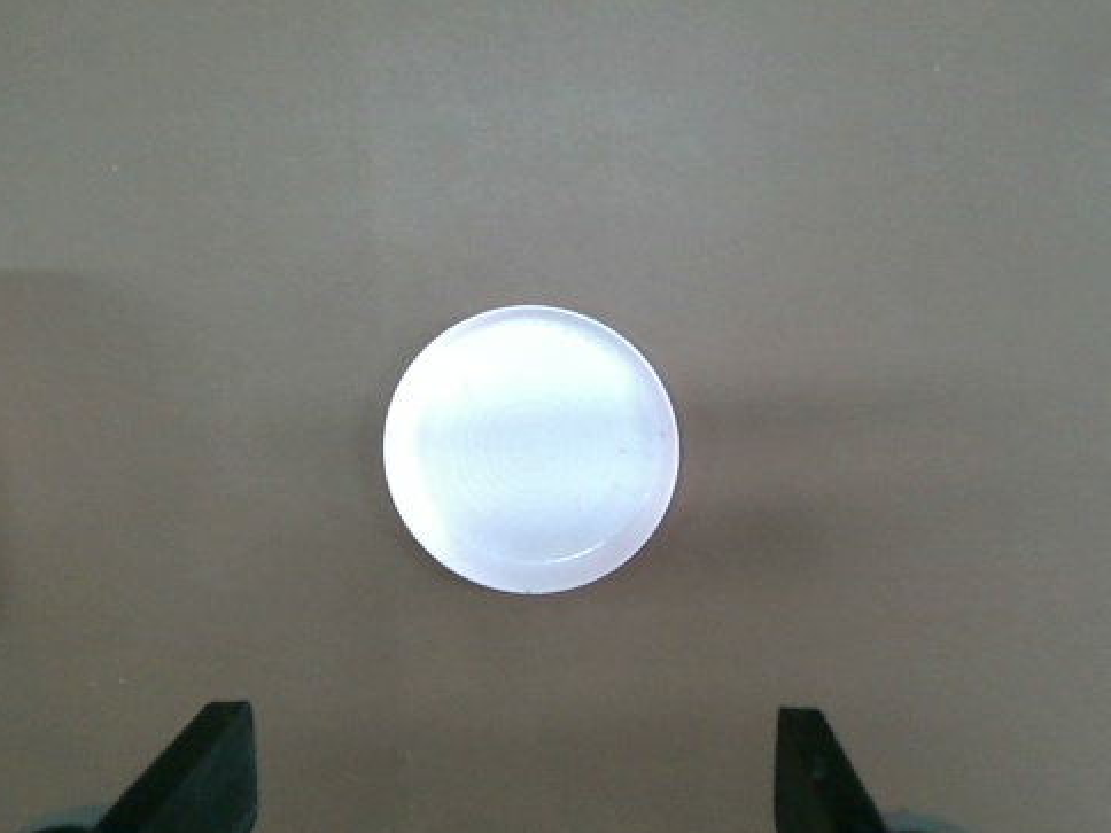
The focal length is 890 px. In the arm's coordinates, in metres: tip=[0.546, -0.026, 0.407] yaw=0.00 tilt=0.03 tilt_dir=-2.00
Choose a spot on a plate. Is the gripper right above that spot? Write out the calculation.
Plate: at (529, 423)
Spot straight below the gripper: (568, 409)
Offset right in the image: about -0.025 m
Offset up in the image: about -0.009 m
Image right, in the arm's axes = (cos(yaw), sin(yaw)) = (cos(0.00), sin(0.00)) = (1.000, 0.000)
Image up, in the arm's axes = (-sin(yaw), cos(yaw)) = (0.000, 1.000)
Move = offset right * image right + offset up * image up = -0.025 * (1.000, 0.000) + (-0.009) * (0.000, 1.000) = (-0.025, -0.009) m
New position = tip + move = (0.546, -0.026) + (-0.025, -0.009) = (0.521, -0.035) m
Length of the move = sqrt((-0.025)^2 + (-0.009)^2) = 0.027 m
Lined up (within 0.02 m)? 0.027 >= 0.02, so no
